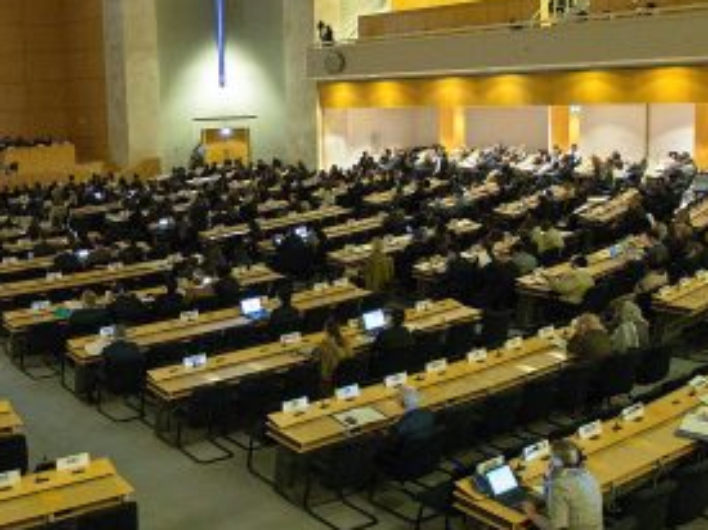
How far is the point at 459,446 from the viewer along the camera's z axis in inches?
328

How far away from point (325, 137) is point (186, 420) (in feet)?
69.7

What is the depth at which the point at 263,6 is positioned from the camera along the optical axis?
29576mm

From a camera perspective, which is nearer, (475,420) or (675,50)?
(475,420)

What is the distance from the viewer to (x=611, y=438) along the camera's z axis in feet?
24.8

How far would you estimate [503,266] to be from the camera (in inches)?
511

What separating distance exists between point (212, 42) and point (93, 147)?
5.62m

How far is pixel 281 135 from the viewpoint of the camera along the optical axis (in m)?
29.9

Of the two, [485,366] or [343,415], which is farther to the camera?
[485,366]

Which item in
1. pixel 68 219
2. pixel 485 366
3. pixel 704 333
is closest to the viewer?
pixel 485 366

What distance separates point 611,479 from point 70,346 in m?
5.61

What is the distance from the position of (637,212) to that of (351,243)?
5103mm

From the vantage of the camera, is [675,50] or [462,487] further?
[675,50]

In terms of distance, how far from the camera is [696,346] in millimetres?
12089

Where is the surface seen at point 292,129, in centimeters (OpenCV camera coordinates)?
(-206, -446, 2957)

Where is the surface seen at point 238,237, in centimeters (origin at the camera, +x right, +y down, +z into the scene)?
(-216, -50, 1662)

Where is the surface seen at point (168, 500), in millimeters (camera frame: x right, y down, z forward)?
(-1619, 2030, 7882)

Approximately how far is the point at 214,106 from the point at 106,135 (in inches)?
152

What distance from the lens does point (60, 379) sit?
10769 millimetres

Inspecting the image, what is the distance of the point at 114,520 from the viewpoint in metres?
6.30

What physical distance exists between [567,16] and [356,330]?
1472 cm

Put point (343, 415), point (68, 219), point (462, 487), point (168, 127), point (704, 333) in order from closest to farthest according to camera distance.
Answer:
point (462, 487) < point (343, 415) < point (704, 333) < point (68, 219) < point (168, 127)

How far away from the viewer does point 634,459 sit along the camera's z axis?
7245 mm
